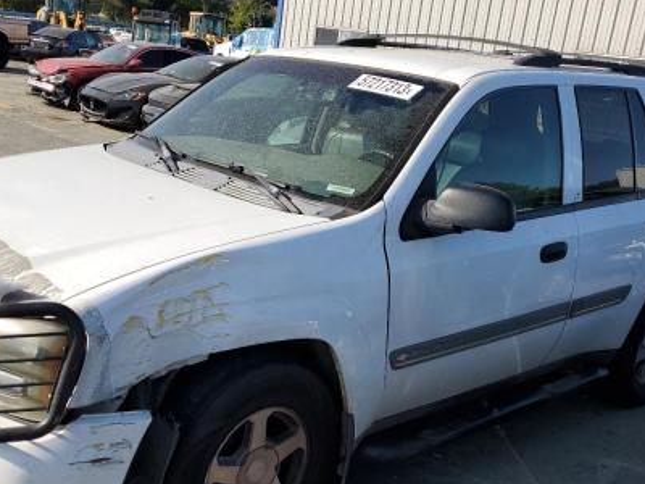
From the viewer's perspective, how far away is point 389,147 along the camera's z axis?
3153 millimetres

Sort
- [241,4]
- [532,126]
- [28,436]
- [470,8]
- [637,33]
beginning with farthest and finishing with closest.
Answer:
[241,4]
[470,8]
[637,33]
[532,126]
[28,436]

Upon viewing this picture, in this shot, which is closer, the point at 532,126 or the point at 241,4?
the point at 532,126

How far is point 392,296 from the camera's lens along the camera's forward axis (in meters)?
2.92

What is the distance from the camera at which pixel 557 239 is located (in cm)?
362

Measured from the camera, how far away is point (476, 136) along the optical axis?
3.37 metres

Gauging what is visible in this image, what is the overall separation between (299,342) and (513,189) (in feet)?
4.23

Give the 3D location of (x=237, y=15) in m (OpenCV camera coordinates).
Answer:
(-7.13, -18.93, 69.44)

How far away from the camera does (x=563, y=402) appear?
480 centimetres

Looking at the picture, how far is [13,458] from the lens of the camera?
6.88 feet

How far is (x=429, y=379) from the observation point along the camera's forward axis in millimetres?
3233

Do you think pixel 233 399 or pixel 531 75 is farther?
pixel 531 75

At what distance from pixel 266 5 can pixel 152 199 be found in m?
71.0

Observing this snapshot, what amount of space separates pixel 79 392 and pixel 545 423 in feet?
9.89

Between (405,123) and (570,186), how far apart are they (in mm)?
982

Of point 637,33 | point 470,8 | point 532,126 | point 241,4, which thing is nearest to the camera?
point 532,126

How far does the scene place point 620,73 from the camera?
4.44 m

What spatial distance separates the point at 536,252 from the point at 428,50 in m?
1.26

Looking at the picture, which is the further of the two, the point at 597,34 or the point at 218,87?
the point at 597,34

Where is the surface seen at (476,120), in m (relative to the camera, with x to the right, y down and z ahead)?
(0.61, -0.48, 3.35)

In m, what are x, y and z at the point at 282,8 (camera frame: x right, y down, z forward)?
(-0.85, -4.92, 17.64)

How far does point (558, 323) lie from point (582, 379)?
0.58 meters

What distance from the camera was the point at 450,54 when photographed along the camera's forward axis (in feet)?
13.4
